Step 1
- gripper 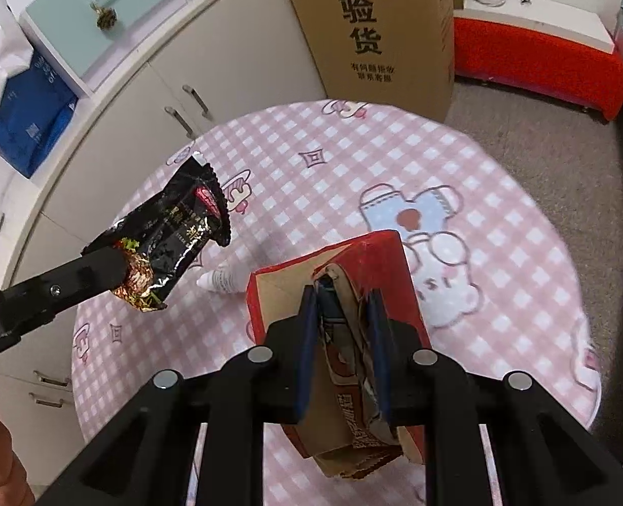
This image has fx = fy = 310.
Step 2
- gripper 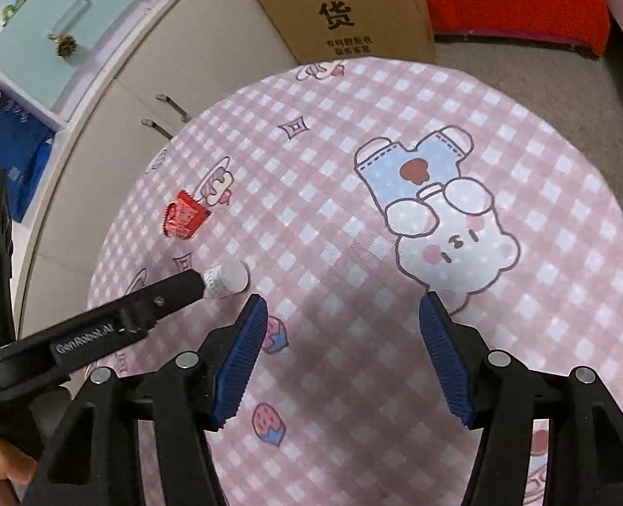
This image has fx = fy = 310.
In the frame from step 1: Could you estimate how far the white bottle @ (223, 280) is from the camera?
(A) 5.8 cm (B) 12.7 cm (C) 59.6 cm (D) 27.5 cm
(D)
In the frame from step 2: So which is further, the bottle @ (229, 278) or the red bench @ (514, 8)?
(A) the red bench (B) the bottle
(A)
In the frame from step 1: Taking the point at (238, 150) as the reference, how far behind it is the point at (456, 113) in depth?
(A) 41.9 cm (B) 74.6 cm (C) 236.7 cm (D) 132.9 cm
(B)
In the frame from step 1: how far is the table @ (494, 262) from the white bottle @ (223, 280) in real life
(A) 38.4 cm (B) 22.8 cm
(B)
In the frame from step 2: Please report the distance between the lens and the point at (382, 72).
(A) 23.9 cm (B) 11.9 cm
(A)
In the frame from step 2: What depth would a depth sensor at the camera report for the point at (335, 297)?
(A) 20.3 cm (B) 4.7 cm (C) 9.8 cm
(A)
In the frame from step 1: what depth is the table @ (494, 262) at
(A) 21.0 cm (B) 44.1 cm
(A)
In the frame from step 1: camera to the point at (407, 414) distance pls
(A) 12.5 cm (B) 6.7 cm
(B)
